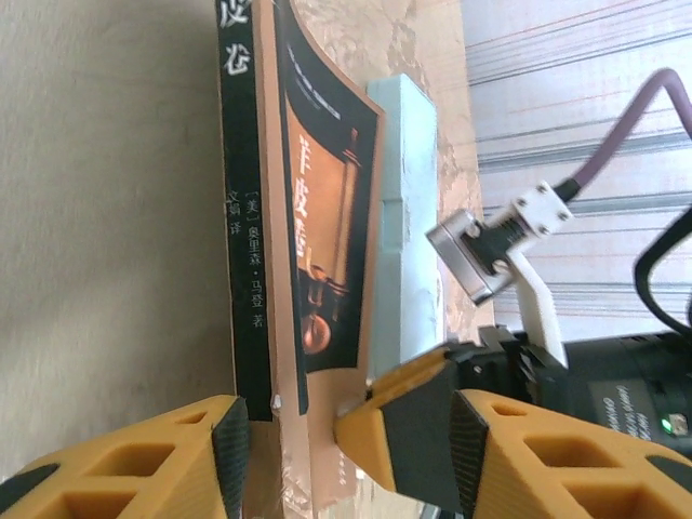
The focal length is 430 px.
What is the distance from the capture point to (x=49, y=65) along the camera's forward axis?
0.384 feet

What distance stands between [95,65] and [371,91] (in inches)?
7.04

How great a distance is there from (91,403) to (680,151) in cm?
60.9

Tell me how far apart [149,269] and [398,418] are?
10.4 centimetres

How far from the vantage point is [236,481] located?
3.39 inches

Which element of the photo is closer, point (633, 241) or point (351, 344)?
point (351, 344)

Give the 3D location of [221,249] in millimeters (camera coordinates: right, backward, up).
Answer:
(-48, -169, 4)

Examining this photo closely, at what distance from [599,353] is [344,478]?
0.371 feet

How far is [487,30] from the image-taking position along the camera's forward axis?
0.527 m

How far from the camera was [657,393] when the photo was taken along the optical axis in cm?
15.0

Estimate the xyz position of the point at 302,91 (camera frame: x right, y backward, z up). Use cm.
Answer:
(-1.6, -16.7, 6.6)

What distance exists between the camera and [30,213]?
113 millimetres

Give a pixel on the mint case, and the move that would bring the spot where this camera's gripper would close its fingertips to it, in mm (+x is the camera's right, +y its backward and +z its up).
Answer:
(409, 216), offset (41, -176, 62)

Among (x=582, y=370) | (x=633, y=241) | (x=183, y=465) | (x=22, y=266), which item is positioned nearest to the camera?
(x=183, y=465)

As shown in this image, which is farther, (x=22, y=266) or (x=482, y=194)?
(x=482, y=194)

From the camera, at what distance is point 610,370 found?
0.514 ft

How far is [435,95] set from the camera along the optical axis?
39.8 cm

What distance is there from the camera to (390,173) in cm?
26.3

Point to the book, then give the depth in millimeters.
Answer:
[324, 216], 181 millimeters
